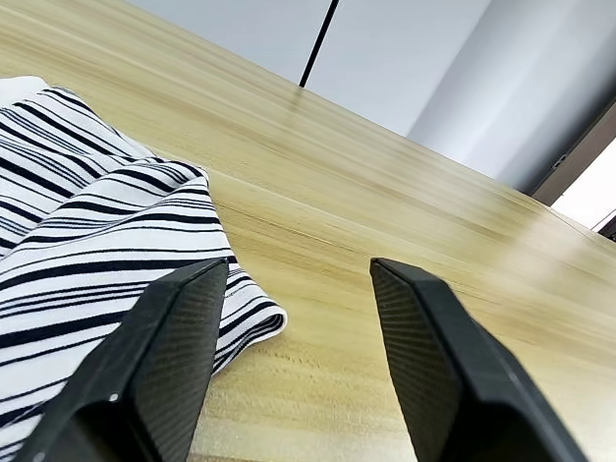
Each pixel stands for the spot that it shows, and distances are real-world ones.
[INFO] Distance (the spot at pixel 14,233, the spot at pixel 601,393): 31 centimeters
[INFO] the spot at pixel 151,254 to the spot at pixel 383,189 dist: 29 centimeters
[INFO] measured distance the spot at pixel 116,297 to the spot at pixel 47,34: 36 centimeters
[INFO] the spot at pixel 601,393 depth estimate: 18 centimeters
[INFO] the spot at pixel 14,233 z-depth: 10 centimeters
